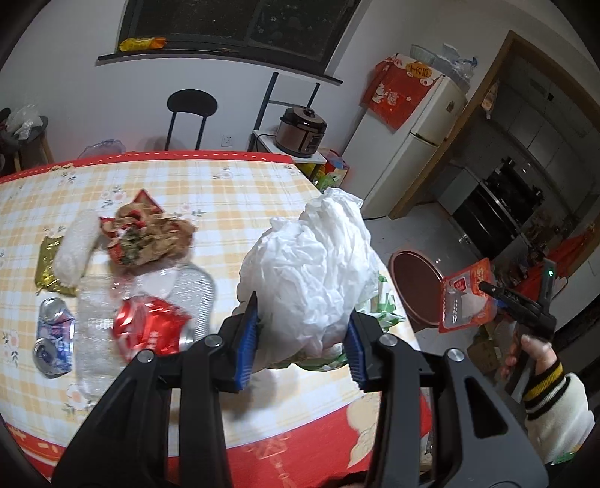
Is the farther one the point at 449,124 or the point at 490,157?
the point at 490,157

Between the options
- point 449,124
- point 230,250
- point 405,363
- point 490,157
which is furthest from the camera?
point 490,157

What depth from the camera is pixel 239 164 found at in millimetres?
570

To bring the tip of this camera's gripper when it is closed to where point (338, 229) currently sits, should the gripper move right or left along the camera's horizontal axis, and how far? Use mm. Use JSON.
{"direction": "right", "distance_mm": 19}

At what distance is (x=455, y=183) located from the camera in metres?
2.654

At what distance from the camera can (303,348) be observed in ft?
0.301

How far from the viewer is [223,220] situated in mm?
433

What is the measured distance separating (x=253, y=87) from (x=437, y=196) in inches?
111.92

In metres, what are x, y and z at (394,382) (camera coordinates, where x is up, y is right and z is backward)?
(-0.041, 0.027, -0.054)

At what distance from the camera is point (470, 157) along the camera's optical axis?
267.7 cm

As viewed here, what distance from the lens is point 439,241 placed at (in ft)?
7.668

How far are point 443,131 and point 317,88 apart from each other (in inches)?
39.81

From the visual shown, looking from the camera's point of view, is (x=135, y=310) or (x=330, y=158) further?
(x=330, y=158)

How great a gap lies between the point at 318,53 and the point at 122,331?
184.8 cm

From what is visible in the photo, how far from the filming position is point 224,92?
1111 mm

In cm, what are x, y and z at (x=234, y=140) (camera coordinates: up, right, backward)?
(68.9, -45.4, -144.0)

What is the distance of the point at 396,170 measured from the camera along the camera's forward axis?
5.098ft

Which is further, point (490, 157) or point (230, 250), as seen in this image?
point (490, 157)

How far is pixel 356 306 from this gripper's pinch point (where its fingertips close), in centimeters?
3.7

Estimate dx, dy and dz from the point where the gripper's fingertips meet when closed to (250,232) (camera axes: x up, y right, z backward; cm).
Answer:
(5.0, -9.5, -30.8)

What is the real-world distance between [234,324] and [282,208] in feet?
1.454

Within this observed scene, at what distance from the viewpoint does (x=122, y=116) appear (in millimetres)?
836

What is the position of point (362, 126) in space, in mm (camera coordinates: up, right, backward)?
(907, 497, -1632)

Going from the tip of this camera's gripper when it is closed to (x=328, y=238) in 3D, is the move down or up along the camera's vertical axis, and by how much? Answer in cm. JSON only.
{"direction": "up", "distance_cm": 3.6}

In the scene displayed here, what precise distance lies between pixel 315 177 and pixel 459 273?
142.1 cm

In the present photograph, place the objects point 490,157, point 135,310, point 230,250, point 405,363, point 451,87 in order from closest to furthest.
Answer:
point 405,363
point 135,310
point 230,250
point 451,87
point 490,157

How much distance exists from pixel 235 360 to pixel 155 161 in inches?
22.63
